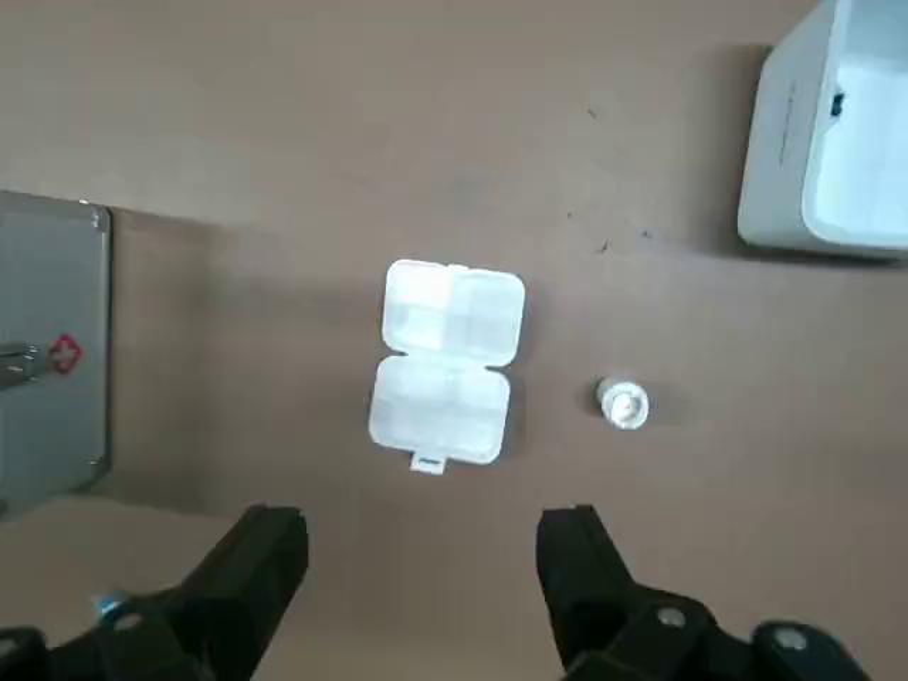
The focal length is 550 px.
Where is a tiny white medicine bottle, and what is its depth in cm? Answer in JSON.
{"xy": [623, 402], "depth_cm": 40.4}
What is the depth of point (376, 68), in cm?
43.5
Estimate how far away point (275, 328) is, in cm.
47.6
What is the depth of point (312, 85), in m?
0.44
